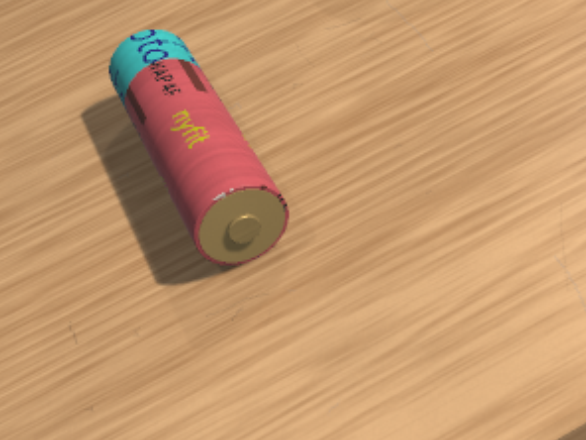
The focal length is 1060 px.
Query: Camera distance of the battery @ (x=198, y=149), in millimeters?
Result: 230 mm or so.
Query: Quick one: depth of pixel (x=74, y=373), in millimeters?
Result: Approximately 227 mm.
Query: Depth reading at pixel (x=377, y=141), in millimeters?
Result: About 246 mm from the camera.
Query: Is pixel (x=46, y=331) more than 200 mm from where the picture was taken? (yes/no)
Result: yes
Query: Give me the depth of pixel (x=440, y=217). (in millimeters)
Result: I'd estimate 223 mm.
